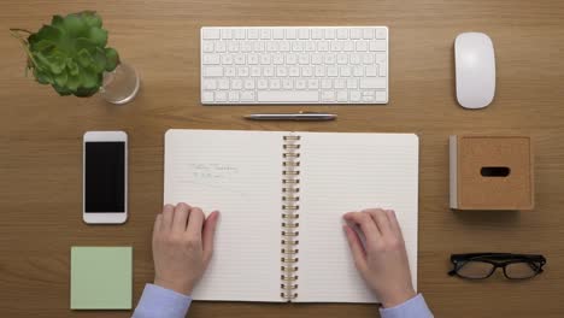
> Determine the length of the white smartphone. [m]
0.138
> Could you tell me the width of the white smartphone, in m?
0.067
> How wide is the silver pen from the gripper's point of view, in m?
0.009
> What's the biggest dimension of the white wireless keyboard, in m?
0.278
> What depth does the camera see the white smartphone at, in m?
1.063
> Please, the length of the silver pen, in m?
0.135
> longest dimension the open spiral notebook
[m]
0.380
